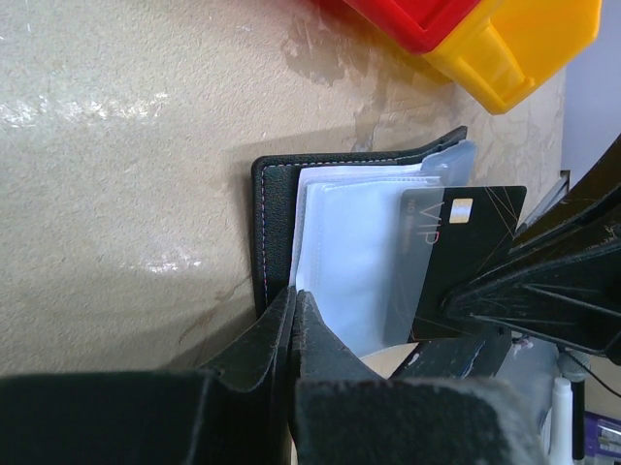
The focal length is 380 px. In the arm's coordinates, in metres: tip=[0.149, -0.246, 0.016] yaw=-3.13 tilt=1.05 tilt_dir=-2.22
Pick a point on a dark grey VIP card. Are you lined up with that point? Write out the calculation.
Dark grey VIP card: pixel (456, 230)
Spot straight below the gripper: (283, 295)
Error right in the image: about 0.054 m
Error up in the image: about 0.025 m
Image right, in the arm's axes = (cos(yaw), sin(yaw)) = (cos(-3.13), sin(-3.13)) = (-1.000, -0.012)
Image up, in the arm's axes = (-sin(yaw), cos(yaw)) = (0.012, -1.000)
Move = error right * image right + error up * image up = 0.054 * (-1.000, -0.012) + 0.025 * (0.012, -1.000) = (-0.054, -0.026) m
Goal = tip + move = (0.149, -0.246) + (-0.054, -0.026) = (0.095, -0.272) m
Distance to move = sqrt((-0.054)^2 + (-0.026)^2) = 0.060 m
Lined up (within 0.02 m)? 0.060 >= 0.02, so no
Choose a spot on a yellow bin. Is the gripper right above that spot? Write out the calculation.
Yellow bin: pixel (544, 28)
Spot straight below the gripper: (283, 295)
Error right in the image: about 0.169 m
Error up in the image: about 0.144 m
Image right, in the arm's axes = (cos(yaw), sin(yaw)) = (cos(-3.13), sin(-3.13)) = (-1.000, -0.012)
Image up, in the arm's axes = (-sin(yaw), cos(yaw)) = (0.012, -1.000)
Move = error right * image right + error up * image up = 0.169 * (-1.000, -0.012) + 0.144 * (0.012, -1.000) = (-0.167, -0.146) m
Goal = tip + move = (0.149, -0.246) + (-0.167, -0.146) = (-0.018, -0.392) m
Distance to move = sqrt((-0.167)^2 + (-0.146)^2) = 0.222 m
Lined up (within 0.02 m)? 0.222 >= 0.02, so no
